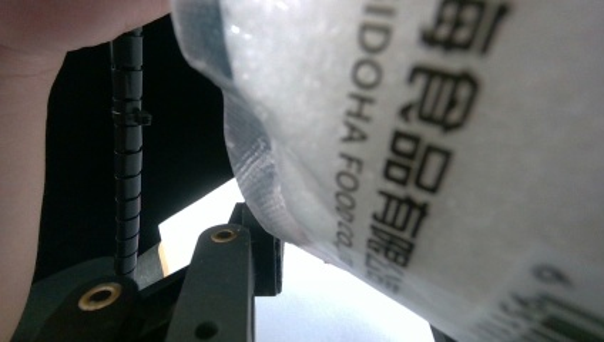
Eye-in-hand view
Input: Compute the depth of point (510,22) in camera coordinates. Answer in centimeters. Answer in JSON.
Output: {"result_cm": 4.1}
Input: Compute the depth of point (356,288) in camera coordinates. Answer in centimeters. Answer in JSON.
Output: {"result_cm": 24.0}
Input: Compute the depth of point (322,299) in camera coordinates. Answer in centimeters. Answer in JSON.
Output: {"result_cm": 24.3}
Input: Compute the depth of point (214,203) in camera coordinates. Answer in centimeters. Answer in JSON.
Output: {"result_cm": 37.8}
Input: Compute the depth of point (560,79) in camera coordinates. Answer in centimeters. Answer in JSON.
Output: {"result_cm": 3.6}
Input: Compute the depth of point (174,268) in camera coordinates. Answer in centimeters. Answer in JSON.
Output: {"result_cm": 32.3}
